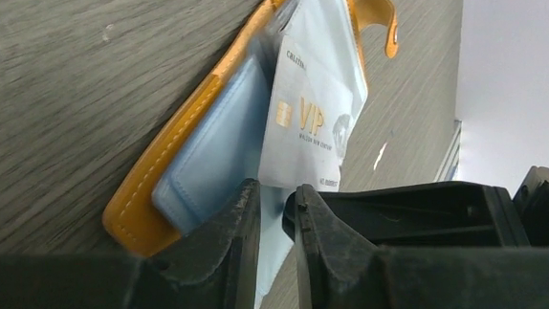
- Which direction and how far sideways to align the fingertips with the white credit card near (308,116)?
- Right by 0.5 in
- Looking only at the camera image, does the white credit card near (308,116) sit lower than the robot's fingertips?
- No
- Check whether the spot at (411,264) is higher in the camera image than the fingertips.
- No
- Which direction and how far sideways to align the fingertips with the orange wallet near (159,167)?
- Left by 1.3 in
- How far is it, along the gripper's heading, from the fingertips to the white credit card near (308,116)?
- 1.6 in
